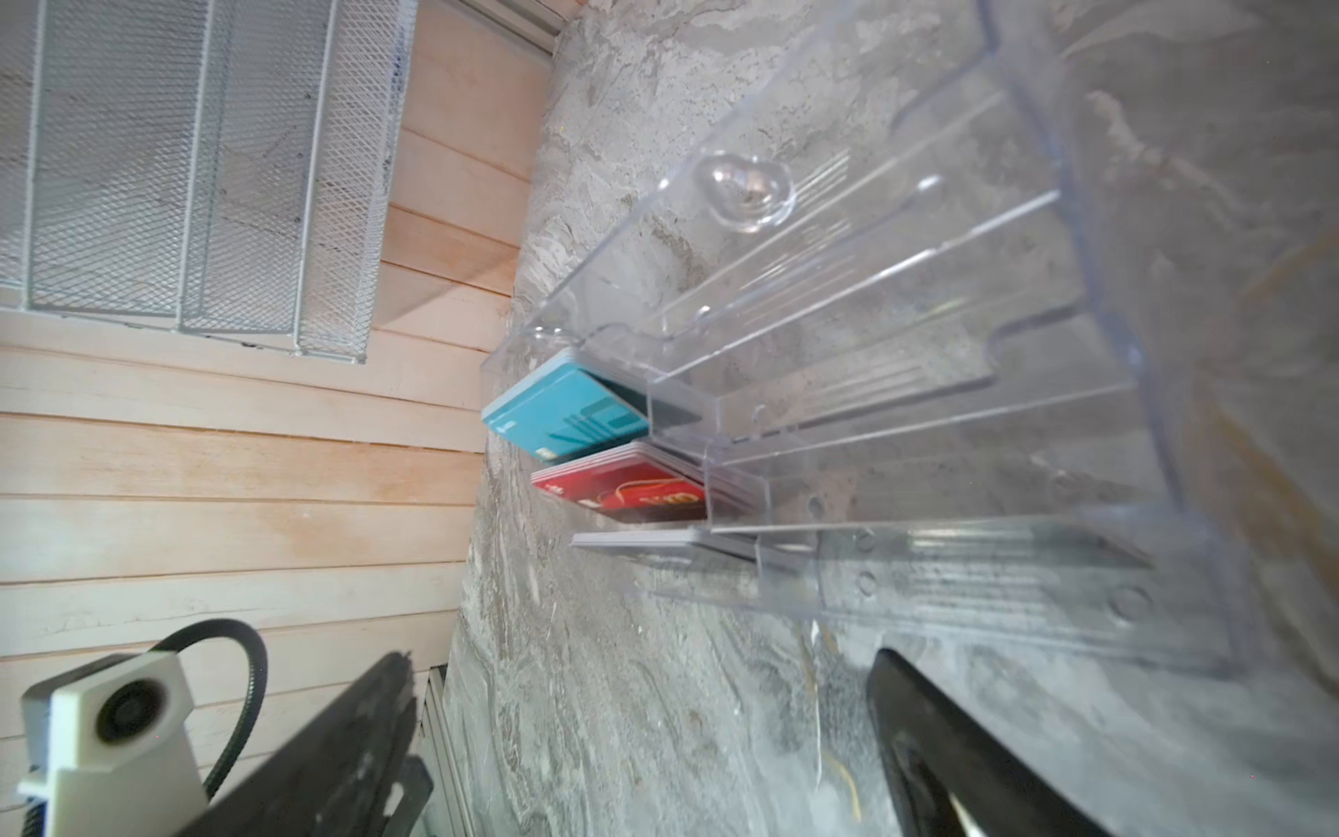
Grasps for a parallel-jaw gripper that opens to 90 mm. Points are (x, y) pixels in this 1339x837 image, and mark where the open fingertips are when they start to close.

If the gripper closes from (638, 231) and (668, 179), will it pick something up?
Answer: No

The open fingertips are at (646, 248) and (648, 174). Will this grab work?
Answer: Yes

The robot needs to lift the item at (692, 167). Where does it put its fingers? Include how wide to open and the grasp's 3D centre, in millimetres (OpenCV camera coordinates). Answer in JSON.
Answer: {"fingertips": [[646, 233], [649, 187]], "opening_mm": 29, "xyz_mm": [6, -117, 291]}

